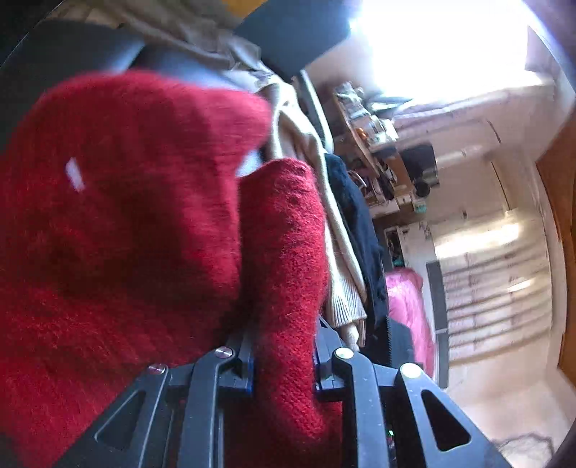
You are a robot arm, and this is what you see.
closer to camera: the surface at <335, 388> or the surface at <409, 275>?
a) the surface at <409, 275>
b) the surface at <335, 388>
b)
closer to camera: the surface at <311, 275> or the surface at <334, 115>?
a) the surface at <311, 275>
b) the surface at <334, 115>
a)
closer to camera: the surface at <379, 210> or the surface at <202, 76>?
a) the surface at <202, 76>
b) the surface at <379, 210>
a)
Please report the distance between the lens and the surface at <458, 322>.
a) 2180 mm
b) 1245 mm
a)
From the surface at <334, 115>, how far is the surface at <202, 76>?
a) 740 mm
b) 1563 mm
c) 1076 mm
c)
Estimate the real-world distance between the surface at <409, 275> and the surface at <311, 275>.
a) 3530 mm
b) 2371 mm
b)
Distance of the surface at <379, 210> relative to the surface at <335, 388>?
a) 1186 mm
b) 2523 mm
b)
